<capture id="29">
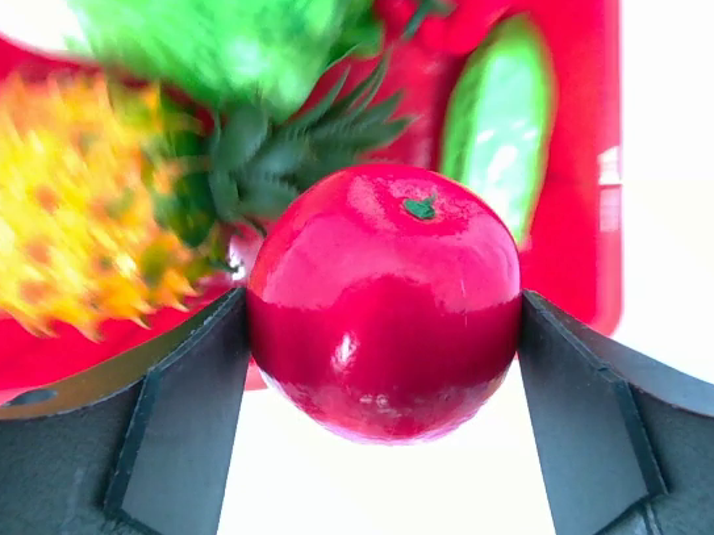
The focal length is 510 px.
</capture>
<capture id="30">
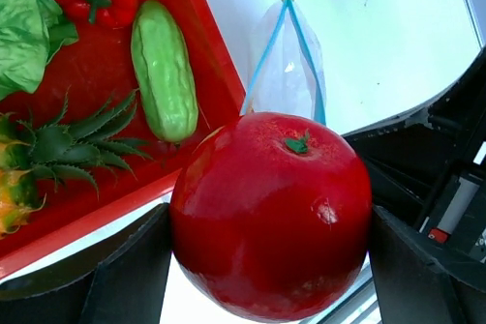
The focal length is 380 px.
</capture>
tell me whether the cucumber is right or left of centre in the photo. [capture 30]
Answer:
left
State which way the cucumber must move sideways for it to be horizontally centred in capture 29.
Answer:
left
